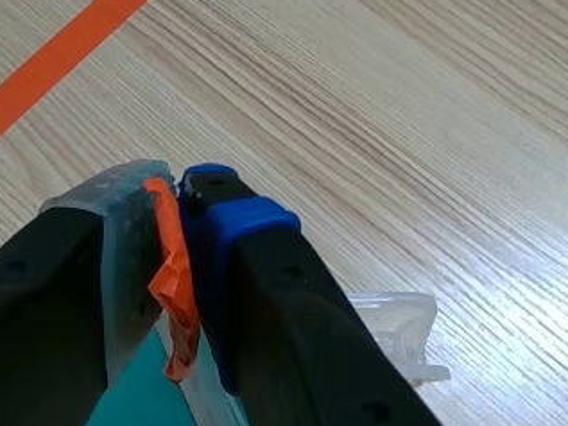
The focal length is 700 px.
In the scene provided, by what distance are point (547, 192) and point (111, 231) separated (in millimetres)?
253

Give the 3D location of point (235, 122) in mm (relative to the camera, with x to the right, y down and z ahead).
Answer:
(-22, -42, 320)

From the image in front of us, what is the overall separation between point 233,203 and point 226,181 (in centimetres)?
1.0

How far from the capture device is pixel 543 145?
1.050ft

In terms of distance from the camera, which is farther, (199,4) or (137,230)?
(199,4)

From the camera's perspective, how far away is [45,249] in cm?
9.2

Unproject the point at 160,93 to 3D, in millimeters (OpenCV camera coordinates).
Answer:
(-58, -56, 323)

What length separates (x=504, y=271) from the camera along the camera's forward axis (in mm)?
304

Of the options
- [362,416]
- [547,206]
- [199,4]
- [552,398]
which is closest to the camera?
[362,416]

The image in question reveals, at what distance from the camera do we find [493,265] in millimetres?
305

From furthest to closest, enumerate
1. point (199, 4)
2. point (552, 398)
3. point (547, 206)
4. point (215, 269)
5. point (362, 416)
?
point (199, 4), point (547, 206), point (552, 398), point (215, 269), point (362, 416)

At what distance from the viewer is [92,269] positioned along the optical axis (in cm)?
9.8

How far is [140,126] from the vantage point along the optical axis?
0.318m

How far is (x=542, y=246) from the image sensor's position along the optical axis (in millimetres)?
307

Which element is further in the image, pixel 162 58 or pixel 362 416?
pixel 162 58

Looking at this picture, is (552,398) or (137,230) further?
(552,398)

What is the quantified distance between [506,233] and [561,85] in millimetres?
78

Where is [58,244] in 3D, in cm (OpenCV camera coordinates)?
(-3.0, 0.4, 9.3)

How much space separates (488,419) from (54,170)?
212 millimetres

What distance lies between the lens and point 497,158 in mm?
318

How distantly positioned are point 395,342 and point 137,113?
0.153 metres

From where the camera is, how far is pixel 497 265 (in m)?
0.305

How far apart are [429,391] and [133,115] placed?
0.176 m
